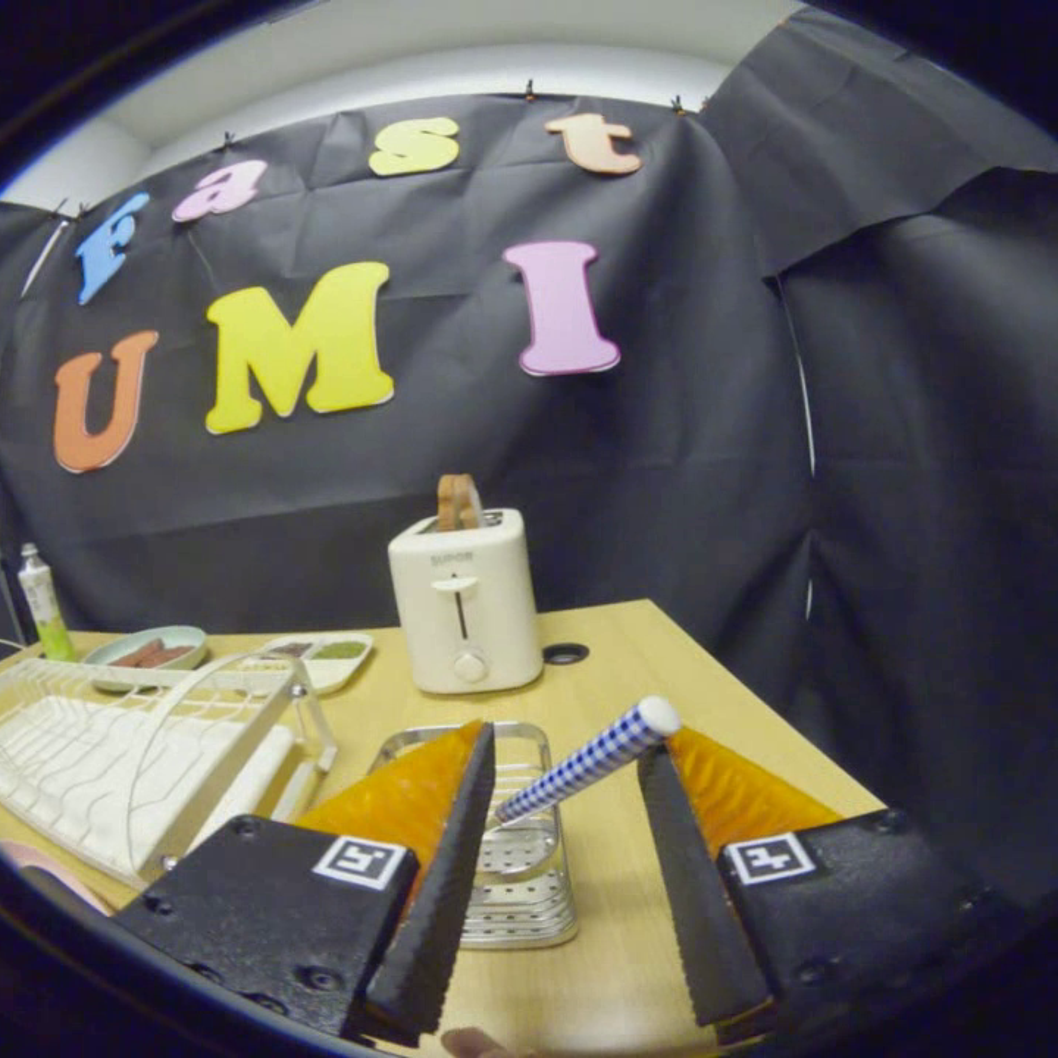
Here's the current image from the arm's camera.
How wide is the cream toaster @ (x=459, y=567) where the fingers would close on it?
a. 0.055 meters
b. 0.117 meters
b
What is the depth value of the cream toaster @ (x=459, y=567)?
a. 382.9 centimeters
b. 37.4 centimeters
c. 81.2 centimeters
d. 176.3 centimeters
b
